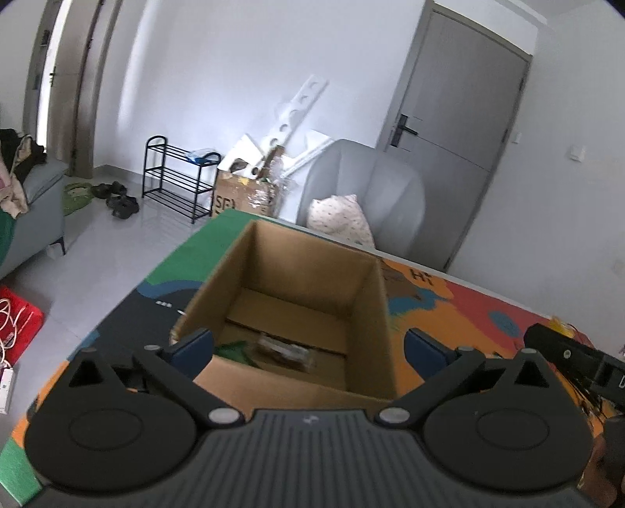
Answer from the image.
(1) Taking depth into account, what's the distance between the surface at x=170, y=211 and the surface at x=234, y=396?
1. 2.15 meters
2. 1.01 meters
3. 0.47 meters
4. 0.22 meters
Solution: 1
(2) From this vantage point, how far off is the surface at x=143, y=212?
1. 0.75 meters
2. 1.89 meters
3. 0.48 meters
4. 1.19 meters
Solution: 2
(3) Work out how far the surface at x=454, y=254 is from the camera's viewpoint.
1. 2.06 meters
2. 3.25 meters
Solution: 1
